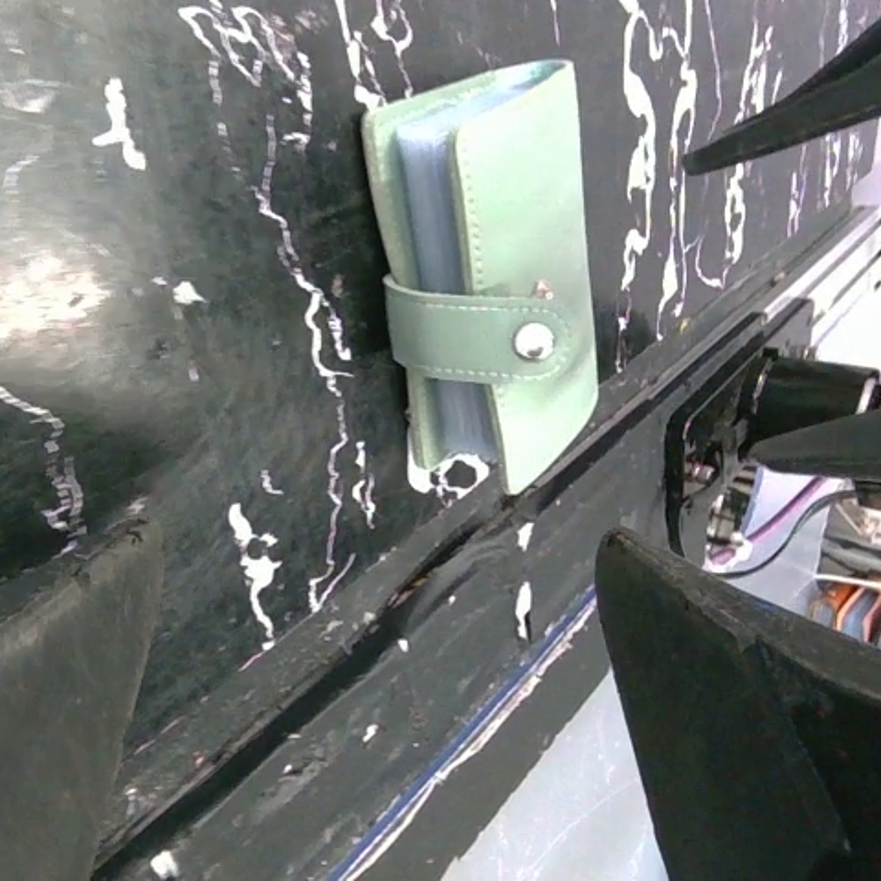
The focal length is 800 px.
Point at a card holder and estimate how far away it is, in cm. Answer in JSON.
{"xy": [514, 239], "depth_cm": 20.3}
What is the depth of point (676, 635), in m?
0.11
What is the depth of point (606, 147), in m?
0.29
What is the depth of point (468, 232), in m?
0.19
